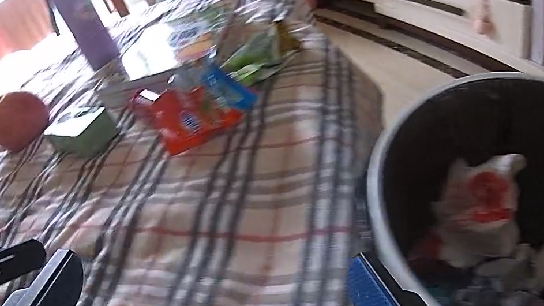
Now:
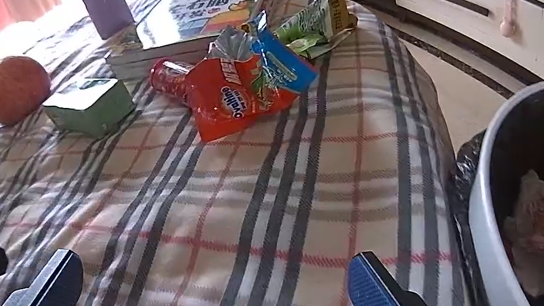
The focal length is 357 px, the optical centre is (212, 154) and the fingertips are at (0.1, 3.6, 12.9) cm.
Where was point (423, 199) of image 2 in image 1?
[331, 187]
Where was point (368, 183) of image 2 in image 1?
[290, 178]
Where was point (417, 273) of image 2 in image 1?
[320, 243]
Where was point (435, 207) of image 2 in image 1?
[340, 193]
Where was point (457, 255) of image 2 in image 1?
[358, 228]
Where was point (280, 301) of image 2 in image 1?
[219, 268]
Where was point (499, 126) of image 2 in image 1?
[402, 123]
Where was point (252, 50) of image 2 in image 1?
[202, 80]
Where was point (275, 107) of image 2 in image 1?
[226, 124]
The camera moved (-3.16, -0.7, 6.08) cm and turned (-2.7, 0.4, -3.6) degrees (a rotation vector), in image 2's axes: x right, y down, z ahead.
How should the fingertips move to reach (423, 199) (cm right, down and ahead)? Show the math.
Same point in image 1: (331, 187)
Lens distortion: too large to triangulate
Estimated depth ≈ 14.8 cm
Right of the camera ≈ 10.1 cm
Down from the camera ≈ 2.1 cm
Offset = (right, down, depth) − fingertips = (10.1, 2.1, 14.8) − (0.1, 3.6, 12.9) = (10.0, -1.5, 1.9) cm
Between the fingers? no
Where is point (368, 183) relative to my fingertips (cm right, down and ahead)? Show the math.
Same point in image 1: (290, 178)
Lens distortion: too large to triangulate
Estimated depth ≈ 17.2 cm
Right of the camera ≈ 8.1 cm
Down from the camera ≈ 1.5 cm
Offset = (right, down, depth) − fingertips = (8.1, 1.5, 17.2) − (0.1, 3.6, 12.9) = (8.0, -2.1, 4.3) cm
Between the fingers? no
